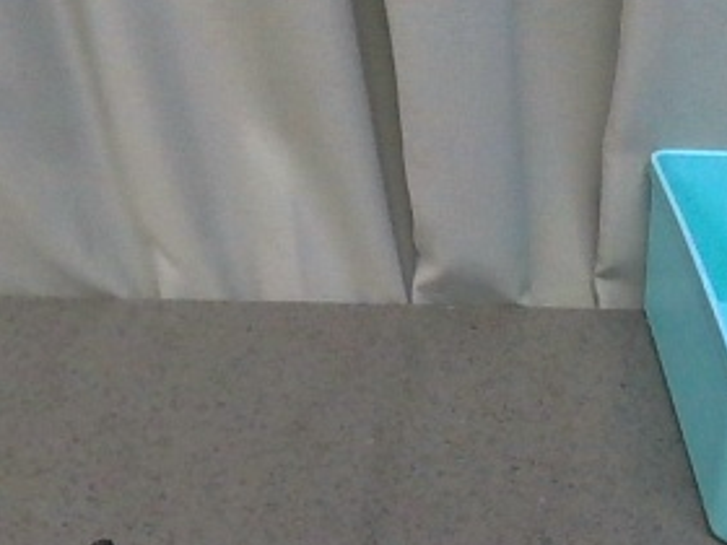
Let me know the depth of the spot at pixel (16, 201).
64.1cm

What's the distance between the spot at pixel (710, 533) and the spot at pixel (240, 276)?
33.8cm

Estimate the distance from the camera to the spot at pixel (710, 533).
47.2cm

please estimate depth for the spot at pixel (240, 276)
67.4cm

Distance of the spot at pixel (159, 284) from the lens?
67.9cm

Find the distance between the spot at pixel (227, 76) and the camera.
61.7cm

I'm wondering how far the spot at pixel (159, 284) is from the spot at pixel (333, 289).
11.2cm

